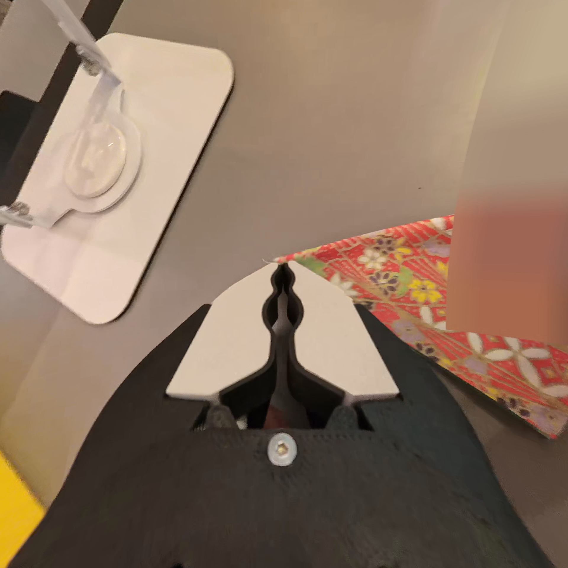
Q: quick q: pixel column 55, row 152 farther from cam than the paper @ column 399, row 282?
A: Yes
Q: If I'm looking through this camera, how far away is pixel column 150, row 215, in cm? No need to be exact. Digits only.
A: 18
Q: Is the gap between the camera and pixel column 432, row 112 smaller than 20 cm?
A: Yes
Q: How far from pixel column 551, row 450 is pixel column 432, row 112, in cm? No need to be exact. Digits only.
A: 18
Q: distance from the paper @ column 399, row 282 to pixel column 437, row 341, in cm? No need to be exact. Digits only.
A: 3
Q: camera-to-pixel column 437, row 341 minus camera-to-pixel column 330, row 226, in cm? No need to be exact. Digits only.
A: -2
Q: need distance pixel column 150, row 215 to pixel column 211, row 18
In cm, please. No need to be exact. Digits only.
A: 17
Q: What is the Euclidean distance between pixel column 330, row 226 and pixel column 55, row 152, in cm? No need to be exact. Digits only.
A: 26
